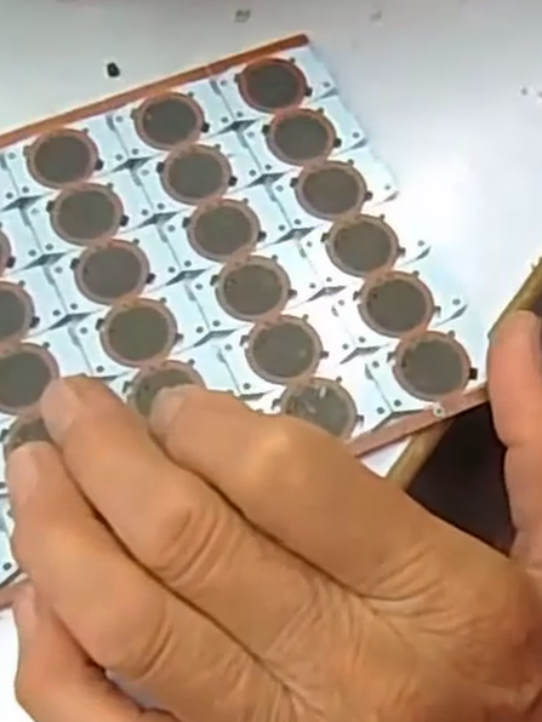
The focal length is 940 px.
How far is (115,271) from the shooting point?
0.232 m

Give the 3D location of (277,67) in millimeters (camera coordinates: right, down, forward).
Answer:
(1, -80, 259)

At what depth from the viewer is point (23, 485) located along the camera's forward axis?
0.645ft

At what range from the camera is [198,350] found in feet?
0.736

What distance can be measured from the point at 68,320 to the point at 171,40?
9.3 centimetres

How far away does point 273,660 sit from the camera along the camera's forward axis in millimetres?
174

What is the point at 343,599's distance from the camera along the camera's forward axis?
0.176m

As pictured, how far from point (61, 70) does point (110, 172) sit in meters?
0.041

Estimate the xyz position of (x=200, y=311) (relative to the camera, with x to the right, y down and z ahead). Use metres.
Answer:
(-0.017, -0.012, 0.229)

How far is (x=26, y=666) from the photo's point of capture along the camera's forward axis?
7.15 inches

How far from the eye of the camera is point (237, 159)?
24.7 cm

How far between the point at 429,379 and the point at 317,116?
0.080 metres

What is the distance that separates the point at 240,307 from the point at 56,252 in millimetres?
48

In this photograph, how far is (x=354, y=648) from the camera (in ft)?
0.568

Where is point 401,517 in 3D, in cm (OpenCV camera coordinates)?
(2.4, 3.0, 17.8)

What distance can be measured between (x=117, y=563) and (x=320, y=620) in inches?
1.56

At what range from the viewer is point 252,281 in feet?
0.764

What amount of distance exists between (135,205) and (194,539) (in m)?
0.101
